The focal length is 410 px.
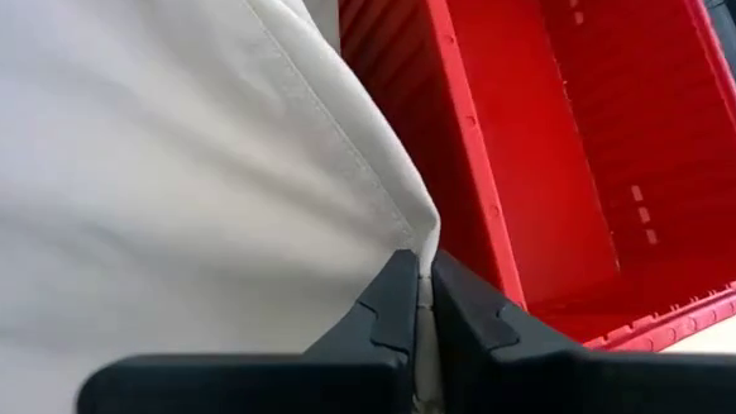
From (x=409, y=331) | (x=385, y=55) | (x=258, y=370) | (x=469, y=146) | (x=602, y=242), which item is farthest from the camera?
(x=602, y=242)

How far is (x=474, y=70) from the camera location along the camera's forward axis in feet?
1.917

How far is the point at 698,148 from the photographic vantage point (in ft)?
1.638

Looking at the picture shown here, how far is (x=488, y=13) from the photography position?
628 millimetres

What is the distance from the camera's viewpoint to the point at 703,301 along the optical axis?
1.203 ft

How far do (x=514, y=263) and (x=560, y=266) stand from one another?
0.336 metres

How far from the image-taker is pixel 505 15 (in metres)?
0.644

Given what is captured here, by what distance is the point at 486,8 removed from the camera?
24.75 inches

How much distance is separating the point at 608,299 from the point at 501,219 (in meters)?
0.304

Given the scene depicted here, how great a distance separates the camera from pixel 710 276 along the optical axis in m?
0.445

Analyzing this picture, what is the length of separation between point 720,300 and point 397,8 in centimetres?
40.9

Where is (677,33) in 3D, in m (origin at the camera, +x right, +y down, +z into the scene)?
(0.403, -0.226, 0.517)

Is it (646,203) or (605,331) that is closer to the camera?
(605,331)

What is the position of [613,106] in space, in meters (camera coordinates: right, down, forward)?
(0.362, -0.147, 0.589)

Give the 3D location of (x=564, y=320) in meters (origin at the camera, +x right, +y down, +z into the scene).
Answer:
(0.199, 0.115, 0.408)

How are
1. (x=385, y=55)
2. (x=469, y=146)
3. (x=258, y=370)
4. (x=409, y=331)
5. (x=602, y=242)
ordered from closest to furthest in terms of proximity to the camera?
(x=258, y=370) → (x=409, y=331) → (x=469, y=146) → (x=385, y=55) → (x=602, y=242)

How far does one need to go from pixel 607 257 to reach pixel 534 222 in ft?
0.469

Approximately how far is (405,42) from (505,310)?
337 mm

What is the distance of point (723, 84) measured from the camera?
18.80 inches

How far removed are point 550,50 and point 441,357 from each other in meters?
0.710

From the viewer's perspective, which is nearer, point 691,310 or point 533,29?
point 691,310

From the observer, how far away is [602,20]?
599 mm

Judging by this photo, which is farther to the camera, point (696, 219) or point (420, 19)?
point (696, 219)
